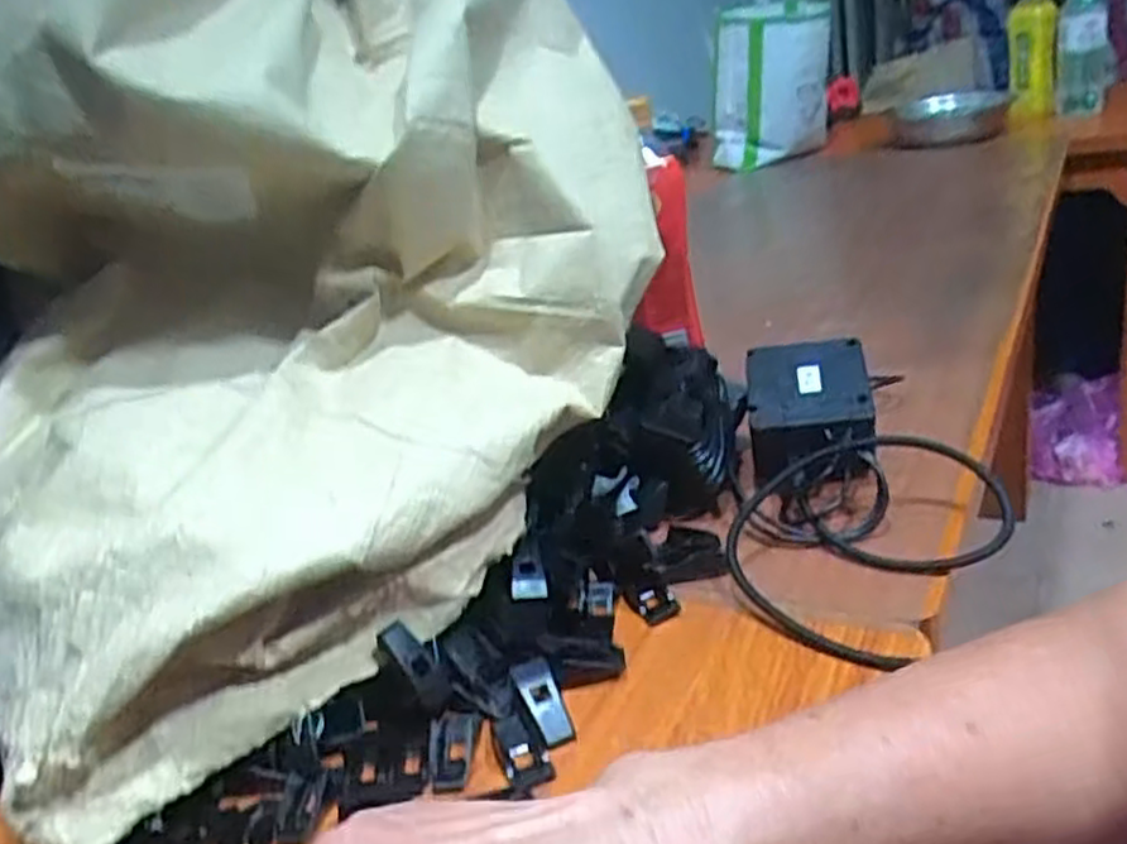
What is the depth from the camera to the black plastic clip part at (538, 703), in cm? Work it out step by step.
Edges: (525, 661), (561, 745)
Physical size across the line of sight ≈ 4.1 cm
Size in the image = √((561 - 525)² + (745 - 661)²) = 91 px
Focal length ≈ 920 px
Depth = focal length × physical size / size in the image = 920 × 4.1 / 91 = 41.5 cm
